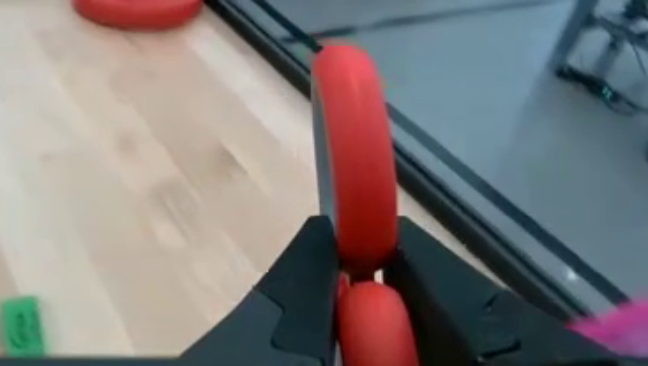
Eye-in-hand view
Pixel 184,160 lies at roughly 46.5 cm from the camera.
Pixel 491,147 sits 213.8 cm from the camera.
The real-world distance between pixel 67,352 and pixel 491,147 is approximately 198.1 cm.
Pixel 46,133 lies at roughly 45.4 cm from the camera.
Weighing pixel 341,274 against pixel 421,179 for camera distance, the nearer is pixel 341,274.
From the lens, pixel 67,352 is about 32.5 cm away.
Looking through the camera, pixel 27,138 is about 44.3 cm away.
